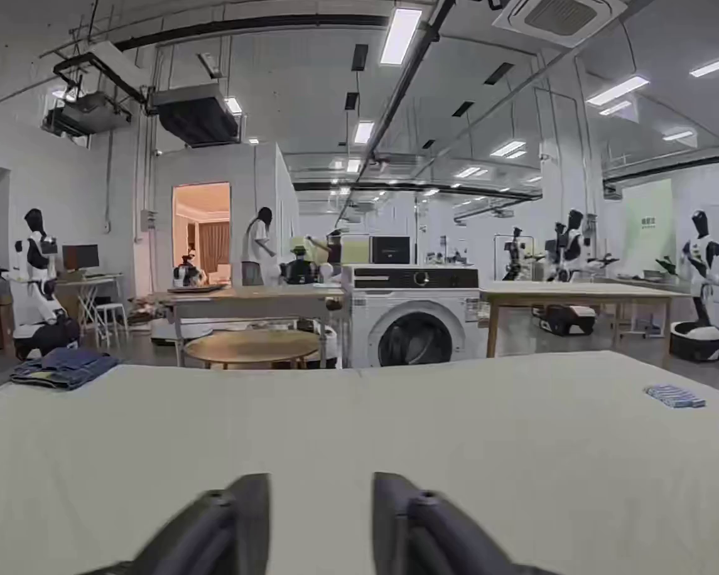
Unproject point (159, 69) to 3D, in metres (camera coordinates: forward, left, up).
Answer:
(4.922, 3.360, 3.968)

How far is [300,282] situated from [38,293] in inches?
104.25

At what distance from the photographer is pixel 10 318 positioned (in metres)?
2.983

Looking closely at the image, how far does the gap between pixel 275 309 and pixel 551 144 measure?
6781 mm

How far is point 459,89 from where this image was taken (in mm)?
7876

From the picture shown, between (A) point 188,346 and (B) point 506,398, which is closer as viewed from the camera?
(B) point 506,398

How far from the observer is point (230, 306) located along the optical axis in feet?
4.985

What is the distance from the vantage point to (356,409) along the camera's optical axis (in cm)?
70.1

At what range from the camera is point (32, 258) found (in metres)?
2.476

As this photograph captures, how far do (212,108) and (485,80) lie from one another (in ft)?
20.276

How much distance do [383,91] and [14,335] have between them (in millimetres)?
8669

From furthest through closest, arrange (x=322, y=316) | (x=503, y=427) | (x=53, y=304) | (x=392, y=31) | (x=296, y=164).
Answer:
(x=296, y=164)
(x=392, y=31)
(x=53, y=304)
(x=322, y=316)
(x=503, y=427)

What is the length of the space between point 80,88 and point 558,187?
812.3cm

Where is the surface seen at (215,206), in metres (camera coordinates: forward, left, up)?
(6.269, 2.663, 1.567)

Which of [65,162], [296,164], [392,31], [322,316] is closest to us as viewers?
[322,316]

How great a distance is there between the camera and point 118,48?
9.938ft

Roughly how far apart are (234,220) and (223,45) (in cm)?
350.6

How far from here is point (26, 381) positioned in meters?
0.626

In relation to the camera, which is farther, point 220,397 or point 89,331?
point 89,331

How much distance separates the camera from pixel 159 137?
5.839 m

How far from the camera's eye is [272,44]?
5846mm

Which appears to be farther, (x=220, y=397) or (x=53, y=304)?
(x=53, y=304)

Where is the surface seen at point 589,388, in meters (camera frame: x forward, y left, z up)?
(0.781, -0.600, -0.242)
